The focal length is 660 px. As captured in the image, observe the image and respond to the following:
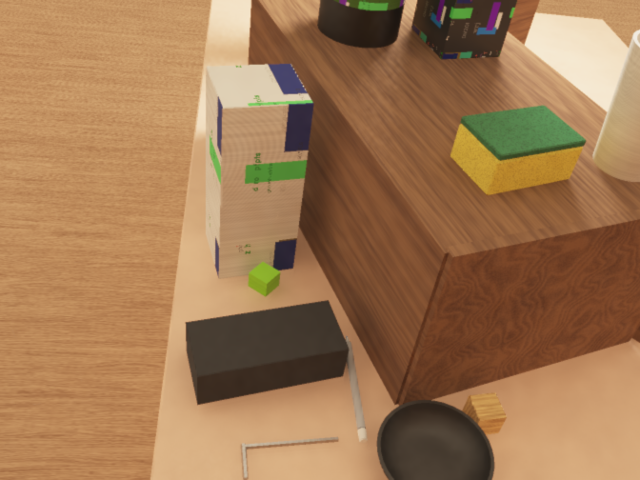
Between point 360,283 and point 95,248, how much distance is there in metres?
1.11

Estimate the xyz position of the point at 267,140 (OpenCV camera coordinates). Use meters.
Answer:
(-0.045, -0.085, 0.563)

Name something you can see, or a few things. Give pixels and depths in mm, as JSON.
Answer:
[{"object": "hex key", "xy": [277, 444], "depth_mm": 526}, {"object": "box", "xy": [264, 350], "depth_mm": 548}, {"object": "pen", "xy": [355, 394], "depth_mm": 566}]

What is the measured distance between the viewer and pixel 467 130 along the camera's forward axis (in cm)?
51.4

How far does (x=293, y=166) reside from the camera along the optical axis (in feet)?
1.94

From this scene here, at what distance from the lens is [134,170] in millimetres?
1786

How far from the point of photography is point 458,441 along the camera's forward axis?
1.776 ft

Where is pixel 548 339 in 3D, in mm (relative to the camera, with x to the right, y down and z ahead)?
(205, 90, 587)

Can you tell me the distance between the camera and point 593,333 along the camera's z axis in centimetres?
61.5

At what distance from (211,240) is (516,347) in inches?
12.28

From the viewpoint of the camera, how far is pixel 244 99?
1.782 feet

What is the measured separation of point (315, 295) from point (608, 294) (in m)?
0.27

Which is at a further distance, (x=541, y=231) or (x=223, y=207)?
(x=223, y=207)

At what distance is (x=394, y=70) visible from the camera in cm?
64.6

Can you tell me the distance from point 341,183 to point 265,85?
110mm

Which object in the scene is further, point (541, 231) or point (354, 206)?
point (354, 206)

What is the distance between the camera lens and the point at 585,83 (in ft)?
3.60
